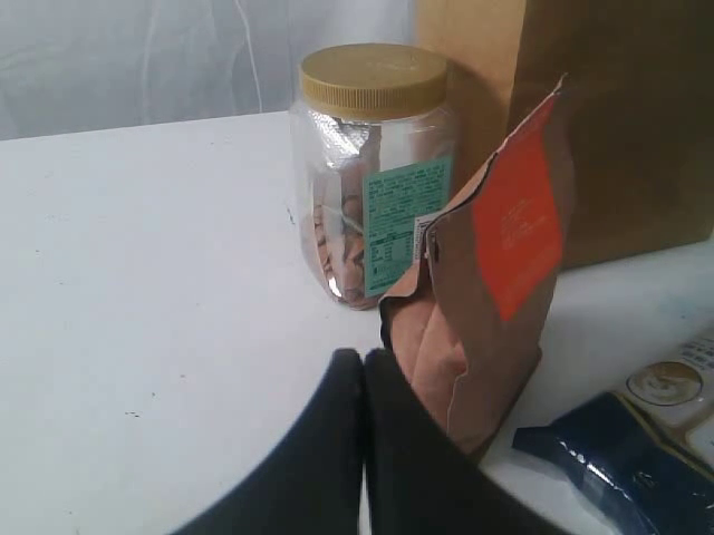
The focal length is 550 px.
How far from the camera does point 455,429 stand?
0.251 meters

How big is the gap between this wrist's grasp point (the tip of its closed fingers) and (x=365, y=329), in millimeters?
254

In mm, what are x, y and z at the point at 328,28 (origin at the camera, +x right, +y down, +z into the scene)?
(-37, -297, 763)

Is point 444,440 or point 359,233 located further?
point 359,233

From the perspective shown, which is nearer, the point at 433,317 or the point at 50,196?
the point at 433,317

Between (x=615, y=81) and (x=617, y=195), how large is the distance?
0.090m

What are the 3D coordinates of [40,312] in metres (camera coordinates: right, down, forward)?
(-0.221, 0.049, 0.390)

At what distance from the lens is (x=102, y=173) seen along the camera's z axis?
1.888 ft

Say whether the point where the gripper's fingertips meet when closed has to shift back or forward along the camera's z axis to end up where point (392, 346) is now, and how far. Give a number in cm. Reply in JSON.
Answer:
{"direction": "forward", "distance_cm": 12.6}

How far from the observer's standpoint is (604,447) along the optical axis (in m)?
0.263

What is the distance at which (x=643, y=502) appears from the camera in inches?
9.49

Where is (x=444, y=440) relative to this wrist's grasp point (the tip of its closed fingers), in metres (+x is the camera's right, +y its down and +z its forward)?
(0.011, -0.003, -0.038)

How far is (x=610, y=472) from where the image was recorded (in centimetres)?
25.4

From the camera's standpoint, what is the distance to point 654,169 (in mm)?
391

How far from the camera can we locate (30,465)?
0.288 m

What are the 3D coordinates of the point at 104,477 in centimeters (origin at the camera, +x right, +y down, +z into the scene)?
(-12.8, 12.0, 28.3)

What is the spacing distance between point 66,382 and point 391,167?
0.235 metres

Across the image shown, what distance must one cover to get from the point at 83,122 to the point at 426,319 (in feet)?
2.265

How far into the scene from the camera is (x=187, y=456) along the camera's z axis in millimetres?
293

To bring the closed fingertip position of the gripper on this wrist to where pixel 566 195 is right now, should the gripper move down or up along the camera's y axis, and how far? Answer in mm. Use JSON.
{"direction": "up", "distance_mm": 55}

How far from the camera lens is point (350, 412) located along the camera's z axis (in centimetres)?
8.9

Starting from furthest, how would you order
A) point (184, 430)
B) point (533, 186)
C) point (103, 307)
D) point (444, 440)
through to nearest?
point (103, 307), point (184, 430), point (533, 186), point (444, 440)

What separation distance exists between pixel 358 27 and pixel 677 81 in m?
0.504

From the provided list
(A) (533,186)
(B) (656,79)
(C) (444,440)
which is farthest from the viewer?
(B) (656,79)

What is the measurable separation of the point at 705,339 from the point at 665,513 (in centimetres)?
13.6

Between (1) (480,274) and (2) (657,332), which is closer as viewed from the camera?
(1) (480,274)

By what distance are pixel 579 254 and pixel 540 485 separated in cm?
19.5
